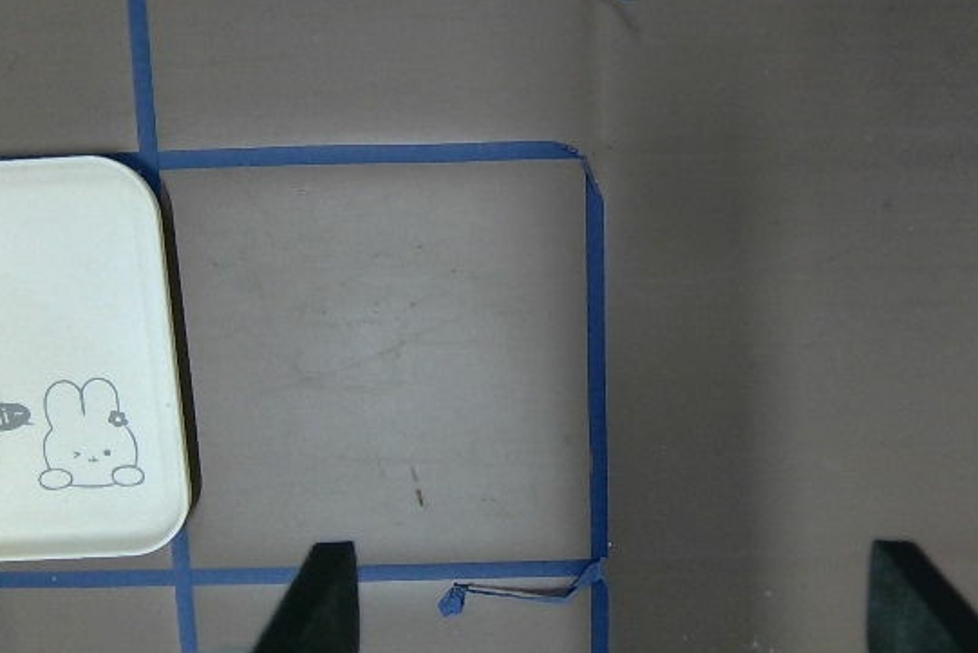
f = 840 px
* **the rabbit drawing distance from lens:** 0.470 meters
